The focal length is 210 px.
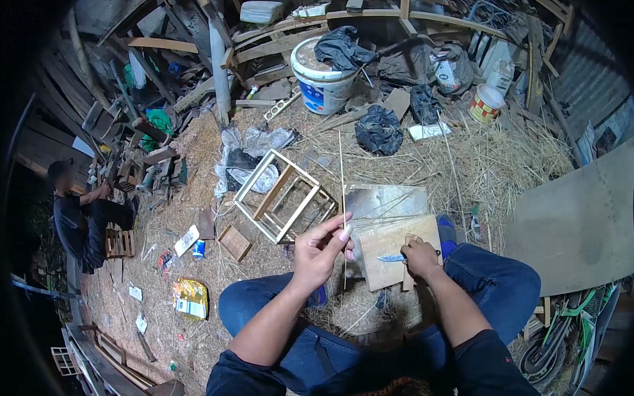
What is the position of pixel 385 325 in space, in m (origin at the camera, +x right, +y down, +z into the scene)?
(0.272, 0.516, 0.707)

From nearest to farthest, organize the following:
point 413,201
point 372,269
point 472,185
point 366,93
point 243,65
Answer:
point 372,269, point 413,201, point 472,185, point 366,93, point 243,65

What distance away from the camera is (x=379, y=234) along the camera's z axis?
629mm

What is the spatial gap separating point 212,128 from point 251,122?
243mm

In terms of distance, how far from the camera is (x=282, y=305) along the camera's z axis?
318 millimetres

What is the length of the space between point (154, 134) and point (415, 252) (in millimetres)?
1319

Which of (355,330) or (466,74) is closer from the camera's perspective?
(355,330)

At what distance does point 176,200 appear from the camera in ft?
3.56

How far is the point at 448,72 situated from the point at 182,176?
1610mm

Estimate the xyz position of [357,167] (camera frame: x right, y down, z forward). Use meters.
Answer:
(0.184, -0.139, 0.945)

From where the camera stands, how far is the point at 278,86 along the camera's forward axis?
113.3cm

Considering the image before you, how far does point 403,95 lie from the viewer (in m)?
1.01

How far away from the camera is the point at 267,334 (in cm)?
30.5

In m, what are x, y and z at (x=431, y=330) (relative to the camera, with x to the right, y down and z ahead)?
(0.295, 0.345, 0.411)

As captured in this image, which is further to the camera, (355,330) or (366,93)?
(366,93)

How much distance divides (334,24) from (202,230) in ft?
4.86

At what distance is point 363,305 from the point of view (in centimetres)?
76.8

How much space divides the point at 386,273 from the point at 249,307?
0.43 m

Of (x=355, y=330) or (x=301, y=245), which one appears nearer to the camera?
(x=301, y=245)

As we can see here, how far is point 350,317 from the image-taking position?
0.77 m

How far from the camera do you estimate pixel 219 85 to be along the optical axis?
3.139ft

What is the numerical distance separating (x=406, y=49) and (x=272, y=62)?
32.74 inches

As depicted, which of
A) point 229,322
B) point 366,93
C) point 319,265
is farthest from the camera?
point 366,93
